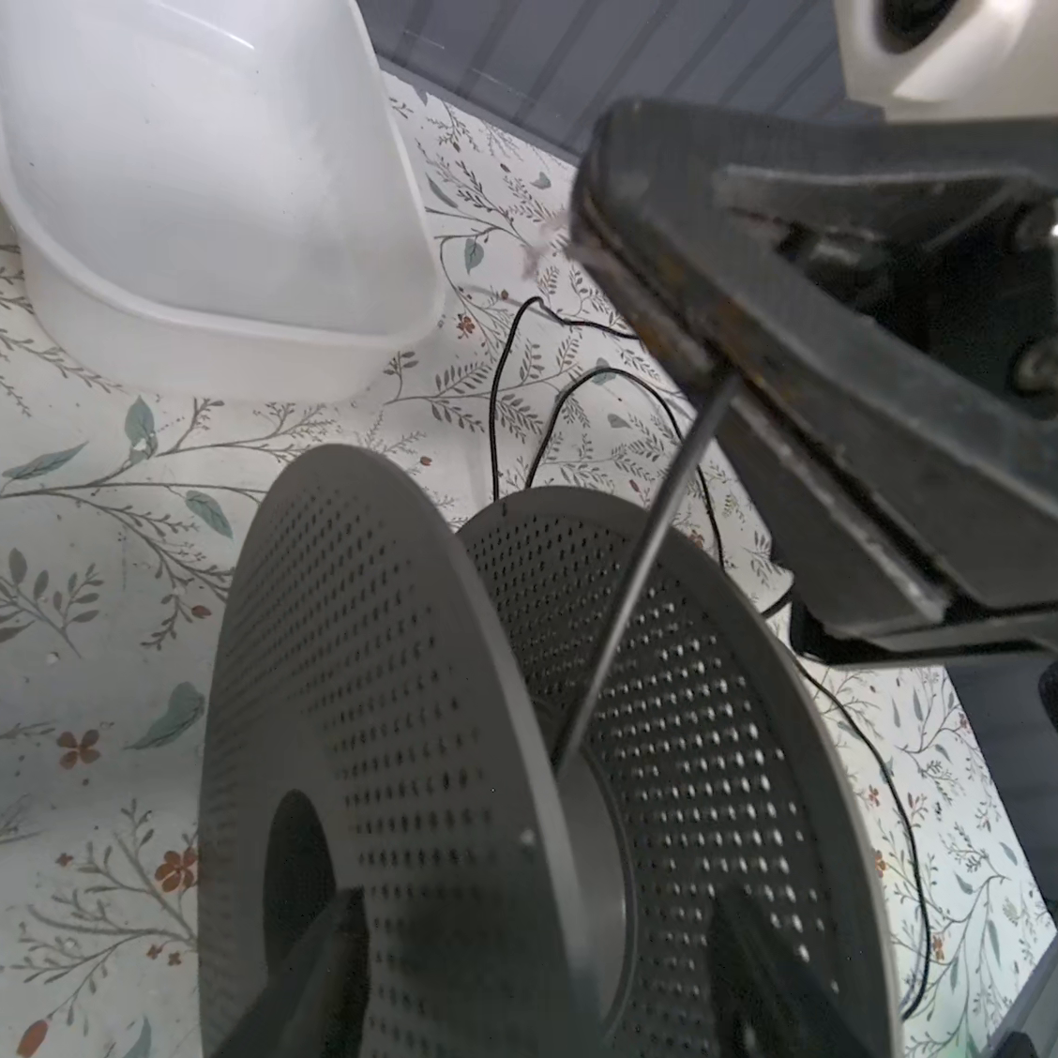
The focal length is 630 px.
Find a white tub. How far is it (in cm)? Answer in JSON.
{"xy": [196, 154], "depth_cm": 31.5}
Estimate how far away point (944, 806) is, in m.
0.539
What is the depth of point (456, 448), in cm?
35.4
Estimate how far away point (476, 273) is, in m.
0.421
